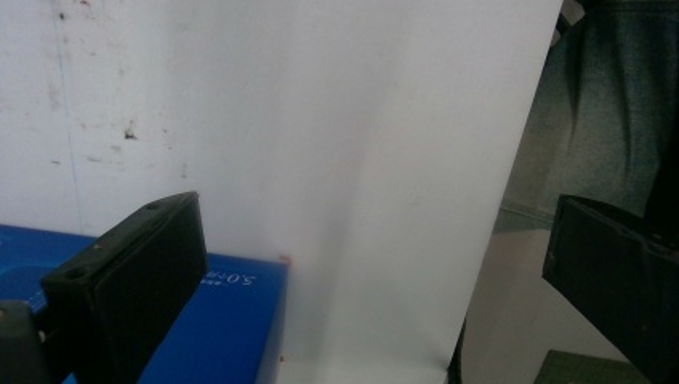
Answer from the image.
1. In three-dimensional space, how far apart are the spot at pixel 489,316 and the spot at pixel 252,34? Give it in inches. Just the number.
43
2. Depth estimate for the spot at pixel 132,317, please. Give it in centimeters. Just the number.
7
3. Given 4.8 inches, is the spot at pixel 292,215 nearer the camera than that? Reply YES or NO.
NO
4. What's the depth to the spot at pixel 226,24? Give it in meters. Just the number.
0.21
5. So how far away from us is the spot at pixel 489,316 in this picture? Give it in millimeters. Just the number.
1062
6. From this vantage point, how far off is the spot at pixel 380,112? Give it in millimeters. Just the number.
224
